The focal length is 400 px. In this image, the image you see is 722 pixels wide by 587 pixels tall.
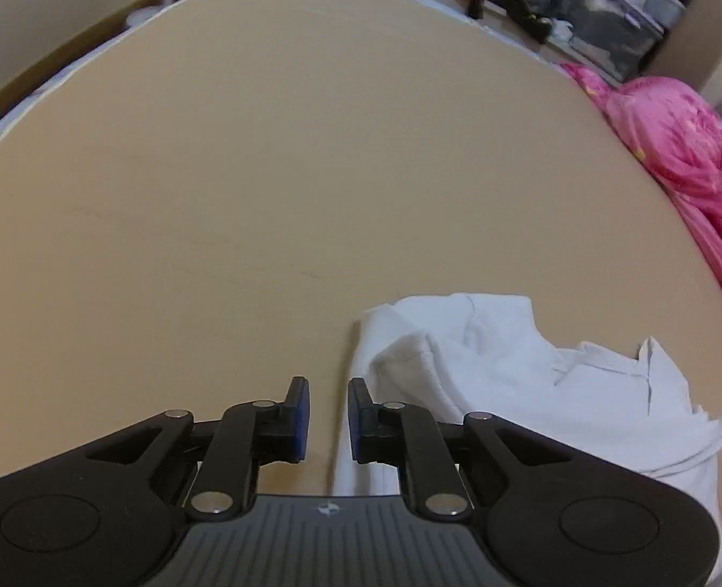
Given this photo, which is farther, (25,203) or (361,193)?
(361,193)

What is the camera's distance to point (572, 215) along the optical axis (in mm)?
522

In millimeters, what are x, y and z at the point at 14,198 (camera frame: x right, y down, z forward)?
(-282, -77, 228)

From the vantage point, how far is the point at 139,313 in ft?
0.737

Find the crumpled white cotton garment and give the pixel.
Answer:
[530,387]

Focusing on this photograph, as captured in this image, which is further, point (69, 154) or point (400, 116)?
point (400, 116)

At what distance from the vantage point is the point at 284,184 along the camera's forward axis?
33.8cm

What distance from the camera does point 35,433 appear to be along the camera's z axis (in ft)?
0.514

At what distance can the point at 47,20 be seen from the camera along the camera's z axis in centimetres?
96.9

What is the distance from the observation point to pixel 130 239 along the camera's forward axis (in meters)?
0.252

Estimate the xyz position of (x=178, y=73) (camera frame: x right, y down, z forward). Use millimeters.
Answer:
(-219, -270, 398)

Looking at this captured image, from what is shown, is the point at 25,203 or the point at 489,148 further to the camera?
the point at 489,148

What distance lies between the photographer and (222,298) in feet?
0.832

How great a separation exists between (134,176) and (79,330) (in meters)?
0.148

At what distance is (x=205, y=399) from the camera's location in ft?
0.694

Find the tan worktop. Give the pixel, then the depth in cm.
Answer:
[290, 172], 35.0 cm

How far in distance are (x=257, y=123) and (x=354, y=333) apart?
0.825ft

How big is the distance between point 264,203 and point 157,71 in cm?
26.8

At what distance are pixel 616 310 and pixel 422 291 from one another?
0.958 feet
